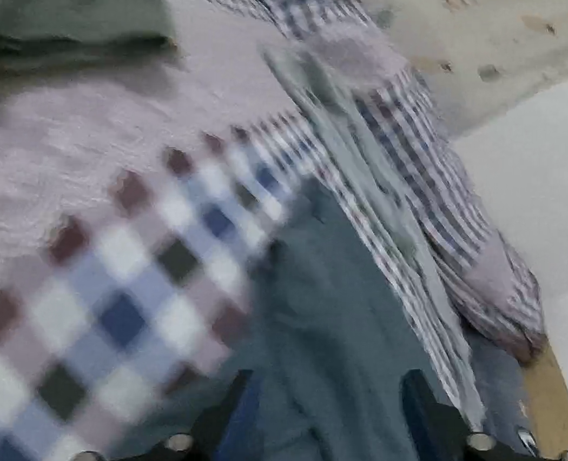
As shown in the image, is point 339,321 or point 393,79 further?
point 393,79

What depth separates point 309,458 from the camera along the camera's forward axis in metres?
0.185

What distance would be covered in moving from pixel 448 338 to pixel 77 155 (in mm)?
831

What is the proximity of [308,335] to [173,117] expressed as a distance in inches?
7.31

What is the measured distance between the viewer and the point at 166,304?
6.55 inches

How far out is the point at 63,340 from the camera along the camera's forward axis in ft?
0.413

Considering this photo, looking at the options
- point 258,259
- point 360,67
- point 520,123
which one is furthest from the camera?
point 520,123

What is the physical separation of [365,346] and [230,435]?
0.236 meters

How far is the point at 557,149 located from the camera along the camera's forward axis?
1111 mm

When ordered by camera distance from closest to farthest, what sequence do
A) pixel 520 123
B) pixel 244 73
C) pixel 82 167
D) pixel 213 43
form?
pixel 82 167
pixel 213 43
pixel 244 73
pixel 520 123

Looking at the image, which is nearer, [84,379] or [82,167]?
[84,379]

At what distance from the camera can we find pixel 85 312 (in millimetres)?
135

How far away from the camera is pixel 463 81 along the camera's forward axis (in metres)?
1.140

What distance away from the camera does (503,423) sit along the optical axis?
0.763 meters

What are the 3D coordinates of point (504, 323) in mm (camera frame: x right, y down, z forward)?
(850, 333, 1042)

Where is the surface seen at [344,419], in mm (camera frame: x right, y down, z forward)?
(45, 145, 224)

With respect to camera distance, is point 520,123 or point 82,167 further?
point 520,123

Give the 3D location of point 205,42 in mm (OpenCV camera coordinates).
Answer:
(-99, -229, 349)

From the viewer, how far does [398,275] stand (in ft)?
1.924

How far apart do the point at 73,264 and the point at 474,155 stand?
149.0 cm

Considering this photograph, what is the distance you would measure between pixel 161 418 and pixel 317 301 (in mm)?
148

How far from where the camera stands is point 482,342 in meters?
1.120

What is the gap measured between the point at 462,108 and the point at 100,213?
141.9cm
